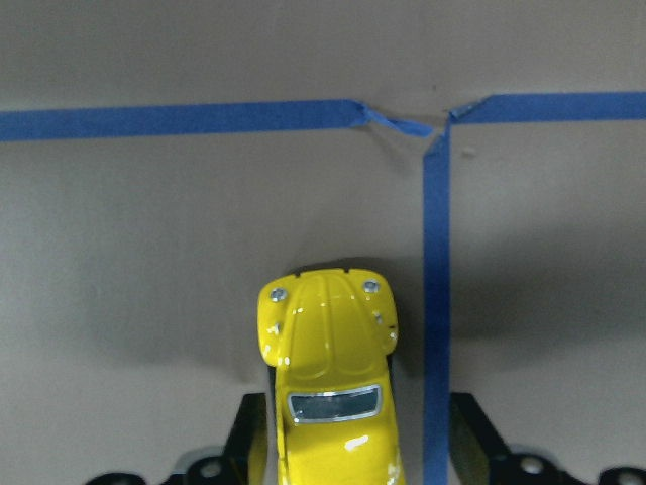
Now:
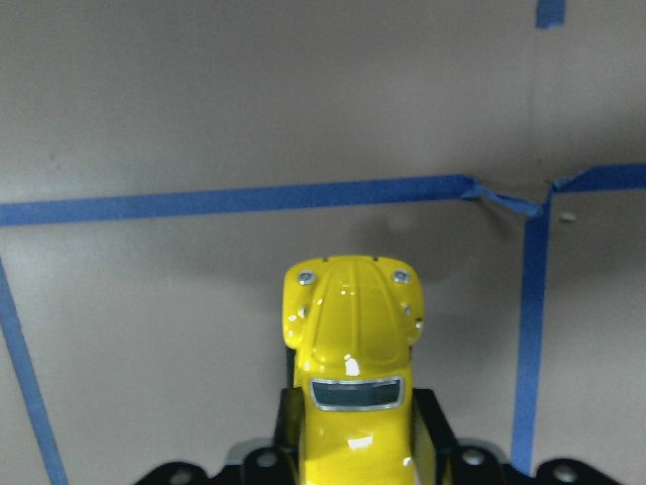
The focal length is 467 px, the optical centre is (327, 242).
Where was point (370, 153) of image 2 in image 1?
[249, 70]
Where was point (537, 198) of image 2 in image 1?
[434, 129]
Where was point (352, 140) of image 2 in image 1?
[228, 55]
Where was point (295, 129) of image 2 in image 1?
[162, 40]
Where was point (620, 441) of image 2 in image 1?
[546, 427]
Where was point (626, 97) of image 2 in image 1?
[521, 18]
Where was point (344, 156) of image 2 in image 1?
[219, 72]
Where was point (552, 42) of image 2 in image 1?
out of view
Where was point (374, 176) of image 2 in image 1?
[254, 97]
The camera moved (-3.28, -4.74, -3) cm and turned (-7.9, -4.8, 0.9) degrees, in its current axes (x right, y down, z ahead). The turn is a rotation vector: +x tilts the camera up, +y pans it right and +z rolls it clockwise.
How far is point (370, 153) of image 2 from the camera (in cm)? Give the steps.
Same point in image 1: (249, 70)
Lens distortion: small
Without the rotation = (249, 70) rotated by (7.9, 4.8, -0.9) degrees = (282, -4)
Shift in y = -4 - 153 = -157 px
Pixels from centre = -4 - 242 = -246 px
Depth = (focal length * move down - pixels from centre * move ahead) / shift = (467 * (-4.74) - (-246) * (-3)) / (-157) = (-2213.58 - 738) / (-157) = -2951.58 / (-157) = 18.8 cm
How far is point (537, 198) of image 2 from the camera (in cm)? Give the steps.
Same point in image 1: (434, 129)
Lens distortion: small
Without the rotation = (434, 129) rotated by (7.9, 4.8, -0.9) degrees = (480, 52)
Shift in y = 52 - 198 = -146 px
Pixels from centre = 52 - 242 = -190 px
Depth = (focal length * move down - pixels from centre * move ahead) / shift = (467 * (-4.74) - (-190) * (-3)) / (-146) = (-2213.58 - 570) / (-146) = -2783.58 / (-146) = 19.1 cm
